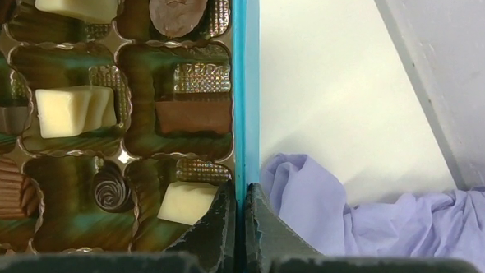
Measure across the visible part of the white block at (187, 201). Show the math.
Real size ≈ 1.8 cm
Edges: (183, 223), (191, 182)
Size in pixels = sqrt((191 - 183)^2 + (223 - 182)^2) = 42 px
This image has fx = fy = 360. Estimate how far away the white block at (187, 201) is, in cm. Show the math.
Depth = focal length * real size / size in pixels = 360 * 1.8 / 42 = 15.4 cm
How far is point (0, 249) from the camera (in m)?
0.167
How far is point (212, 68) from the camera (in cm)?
17.1
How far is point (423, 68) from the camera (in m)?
0.410
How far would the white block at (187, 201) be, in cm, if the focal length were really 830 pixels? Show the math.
Depth = focal length * real size / size in pixels = 830 * 1.8 / 42 = 35.6 cm
